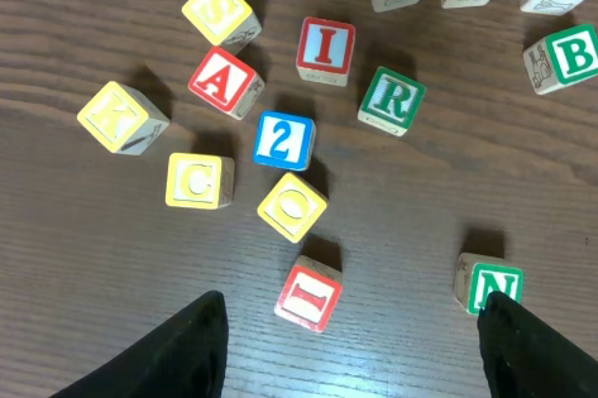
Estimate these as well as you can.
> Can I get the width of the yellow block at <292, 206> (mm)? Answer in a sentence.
Edge to edge, the yellow block at <292, 206> spans 29 millimeters.
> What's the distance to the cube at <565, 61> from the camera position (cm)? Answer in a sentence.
The cube at <565, 61> has a depth from the camera of 24 centimeters.
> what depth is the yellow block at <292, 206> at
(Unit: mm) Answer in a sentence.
Looking through the camera, the yellow block at <292, 206> is about 231 millimeters away.
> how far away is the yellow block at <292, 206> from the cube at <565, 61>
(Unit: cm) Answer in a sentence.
The distance from the cube at <565, 61> to the yellow block at <292, 206> is 18 centimeters.
